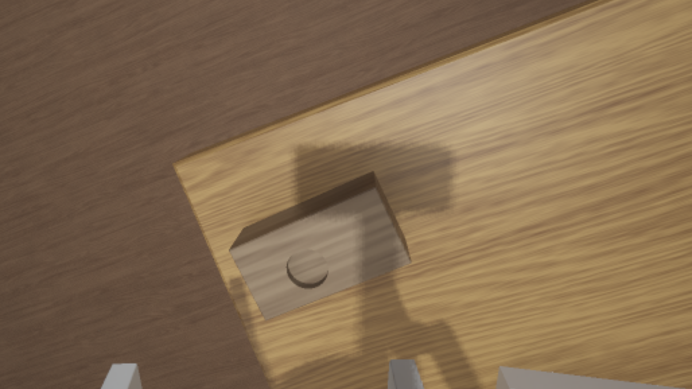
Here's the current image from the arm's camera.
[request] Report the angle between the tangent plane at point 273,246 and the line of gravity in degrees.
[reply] 90
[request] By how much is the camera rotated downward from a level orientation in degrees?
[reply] 74
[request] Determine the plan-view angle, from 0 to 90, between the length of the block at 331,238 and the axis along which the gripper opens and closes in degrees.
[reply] 25
